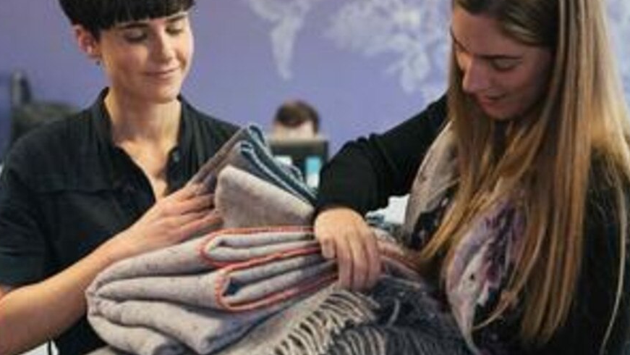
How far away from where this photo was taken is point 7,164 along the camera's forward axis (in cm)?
136

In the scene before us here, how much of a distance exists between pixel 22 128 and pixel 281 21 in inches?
63.2

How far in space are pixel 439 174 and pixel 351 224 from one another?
12 centimetres

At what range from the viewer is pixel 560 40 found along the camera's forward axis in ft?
3.49

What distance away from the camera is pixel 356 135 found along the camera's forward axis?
19.3 ft

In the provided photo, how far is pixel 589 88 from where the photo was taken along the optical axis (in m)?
1.07

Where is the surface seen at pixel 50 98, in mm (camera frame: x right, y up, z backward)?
(-1381, 414, -6125)

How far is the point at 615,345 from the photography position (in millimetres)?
1083

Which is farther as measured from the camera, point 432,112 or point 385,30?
point 385,30

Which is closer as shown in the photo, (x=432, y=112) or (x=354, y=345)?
(x=354, y=345)

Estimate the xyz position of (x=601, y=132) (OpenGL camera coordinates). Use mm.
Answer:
(260, 41, -1077)

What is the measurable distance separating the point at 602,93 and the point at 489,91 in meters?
0.10

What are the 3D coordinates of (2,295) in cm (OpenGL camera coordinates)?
(-35, -13, -131)

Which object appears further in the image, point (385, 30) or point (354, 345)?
point (385, 30)

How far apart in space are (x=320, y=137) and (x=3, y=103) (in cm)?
258

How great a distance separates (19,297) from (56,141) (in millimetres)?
195

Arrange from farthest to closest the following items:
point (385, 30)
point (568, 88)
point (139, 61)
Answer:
point (385, 30) > point (139, 61) > point (568, 88)

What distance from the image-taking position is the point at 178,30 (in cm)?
134

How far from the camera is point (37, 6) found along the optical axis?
6.10 meters

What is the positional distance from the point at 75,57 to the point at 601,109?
5275mm

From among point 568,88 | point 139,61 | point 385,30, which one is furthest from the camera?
point 385,30

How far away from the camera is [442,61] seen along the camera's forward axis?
589cm

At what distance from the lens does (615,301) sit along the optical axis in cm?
106
